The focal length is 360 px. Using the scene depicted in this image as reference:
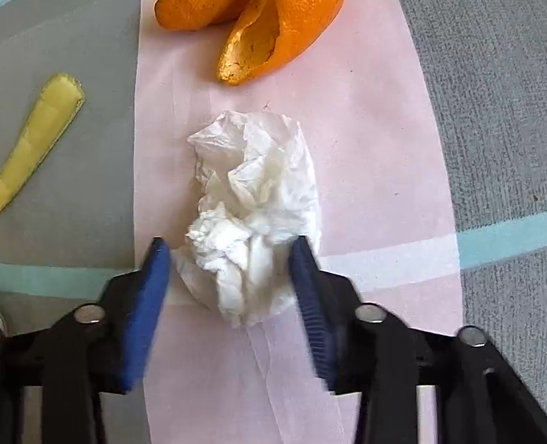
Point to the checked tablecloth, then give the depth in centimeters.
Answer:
(495, 76), 13.0 centimeters

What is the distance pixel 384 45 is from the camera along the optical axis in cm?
13.8

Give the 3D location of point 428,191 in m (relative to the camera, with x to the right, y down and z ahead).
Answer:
(0.061, -0.010, 0.132)

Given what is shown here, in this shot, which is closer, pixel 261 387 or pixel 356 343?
pixel 356 343

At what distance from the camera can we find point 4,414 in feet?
0.17

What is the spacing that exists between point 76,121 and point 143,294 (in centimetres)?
11.3

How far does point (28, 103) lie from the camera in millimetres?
160

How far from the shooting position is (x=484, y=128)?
130 mm

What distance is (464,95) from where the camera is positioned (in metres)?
0.13

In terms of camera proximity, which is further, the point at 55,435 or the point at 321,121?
the point at 321,121

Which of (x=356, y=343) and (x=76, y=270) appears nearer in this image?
(x=356, y=343)

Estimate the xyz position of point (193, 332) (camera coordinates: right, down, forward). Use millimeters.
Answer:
(-31, 46, 138)

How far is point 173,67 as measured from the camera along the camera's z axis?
14.9 centimetres

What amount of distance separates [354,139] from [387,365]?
9.2 centimetres

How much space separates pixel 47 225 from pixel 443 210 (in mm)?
179

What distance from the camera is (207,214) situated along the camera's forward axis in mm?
123

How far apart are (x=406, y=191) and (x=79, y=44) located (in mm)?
184

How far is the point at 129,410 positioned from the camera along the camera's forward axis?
0.14 metres
